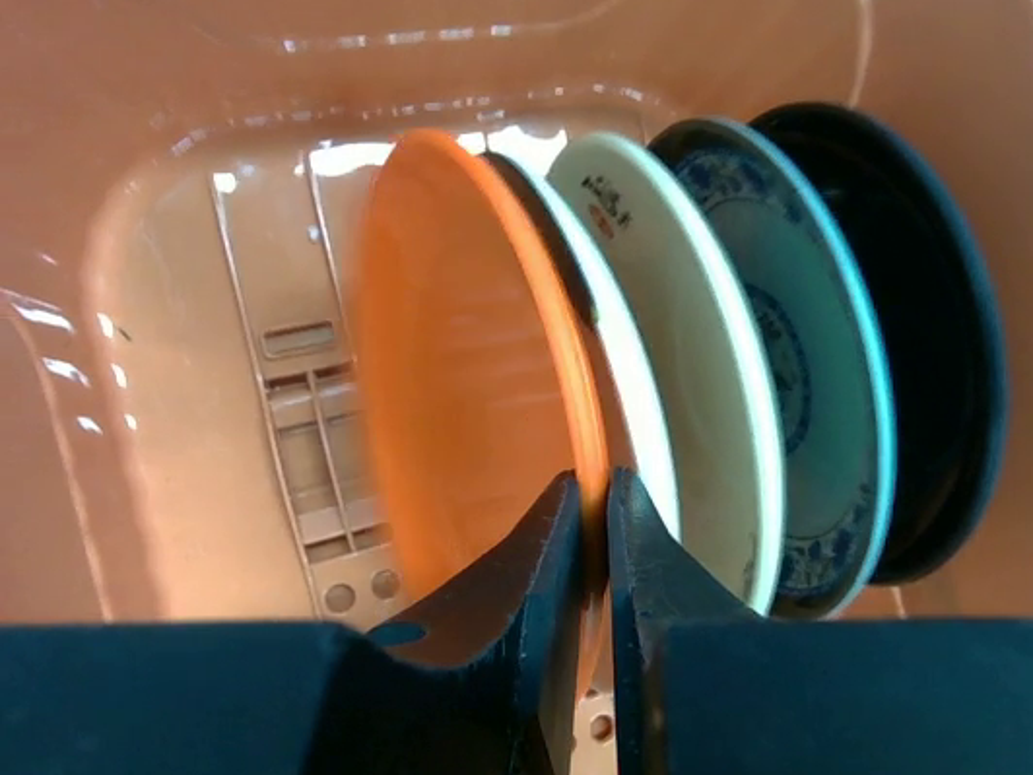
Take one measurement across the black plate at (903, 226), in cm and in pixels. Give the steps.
Actual size ≈ 11.7 cm
Opposite edges: (846, 109), (961, 543)
Size in pixels = √((961 − 846)² + (543 − 109)²) = 449 px
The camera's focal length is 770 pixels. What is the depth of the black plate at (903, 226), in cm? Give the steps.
Distance = focal length × actual size ÷ size in pixels = 770 × 11.7 ÷ 449 = 20.1 cm
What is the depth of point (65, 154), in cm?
21.0
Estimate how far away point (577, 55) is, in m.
0.266
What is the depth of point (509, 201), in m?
0.156
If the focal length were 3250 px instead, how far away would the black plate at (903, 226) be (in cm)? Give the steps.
Distance = focal length × actual size ÷ size in pixels = 3250 × 11.7 ÷ 449 = 84.7 cm
